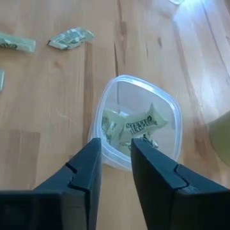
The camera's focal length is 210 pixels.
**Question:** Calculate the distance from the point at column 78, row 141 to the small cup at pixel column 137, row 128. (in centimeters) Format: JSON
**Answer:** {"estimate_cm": 6.5}

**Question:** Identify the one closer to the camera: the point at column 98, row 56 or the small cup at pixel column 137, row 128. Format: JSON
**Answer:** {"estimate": "small cup at pixel column 137, row 128"}

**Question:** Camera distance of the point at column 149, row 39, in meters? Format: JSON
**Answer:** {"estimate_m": 0.339}

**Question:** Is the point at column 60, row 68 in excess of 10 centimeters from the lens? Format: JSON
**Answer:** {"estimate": true}

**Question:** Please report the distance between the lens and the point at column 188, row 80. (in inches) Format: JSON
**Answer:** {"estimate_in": 13.3}

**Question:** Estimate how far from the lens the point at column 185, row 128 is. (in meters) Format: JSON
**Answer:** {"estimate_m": 0.292}

